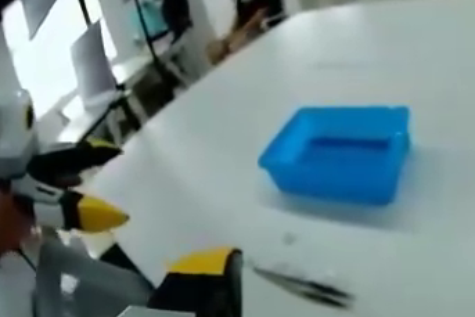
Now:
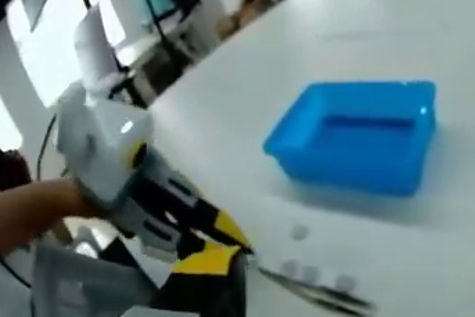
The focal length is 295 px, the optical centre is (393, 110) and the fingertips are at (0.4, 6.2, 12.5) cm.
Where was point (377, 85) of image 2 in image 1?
[360, 109]
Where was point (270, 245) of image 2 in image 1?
[263, 250]
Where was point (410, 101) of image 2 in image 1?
[388, 125]
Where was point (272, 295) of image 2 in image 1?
[265, 292]
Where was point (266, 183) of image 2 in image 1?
[259, 195]
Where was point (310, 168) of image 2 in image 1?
[300, 181]
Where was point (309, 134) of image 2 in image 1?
[299, 153]
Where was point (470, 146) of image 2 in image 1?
[444, 161]
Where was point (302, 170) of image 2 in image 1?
[293, 184]
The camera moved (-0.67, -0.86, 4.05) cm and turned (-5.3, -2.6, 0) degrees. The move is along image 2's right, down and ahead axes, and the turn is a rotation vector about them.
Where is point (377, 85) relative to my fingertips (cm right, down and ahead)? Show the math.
Same point in image 1: (360, 109)
Lens distortion: small
With the camera's turn undone = (360, 109) rotated by (5.3, 2.6, 0) degrees = (373, 82)
Disparity in x = 373 − 377 = -4 px, too small to triangulate
Depth by eye ≈ 34.8 cm
Right of the camera = (x − centre x) × depth / focal length = (377 − 393) × 34.8 / 295 = -1.9 cm
Down from the camera = (y − centre y) × depth / focal length = (85 − 110) × 34.8 / 295 = -2.9 cm
Offset = (right, down, depth) − fingertips = (-1.9, -2.9, 34.8) − (0.4, 6.2, 12.5) = (-2.3, -9.1, 22.3) cm
Between the fingers? no
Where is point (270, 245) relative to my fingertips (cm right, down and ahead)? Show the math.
Same point in image 1: (263, 250)
Lens distortion: too large to triangulate
Depth by eye ≈ 25.7 cm
Right of the camera ≈ -12.4 cm
Down from the camera ≈ 13.6 cm
Offset = (right, down, depth) − fingertips = (-12.4, 13.6, 25.7) − (0.4, 6.2, 12.5) = (-12.8, 7.4, 13.2) cm
Between the fingers? no
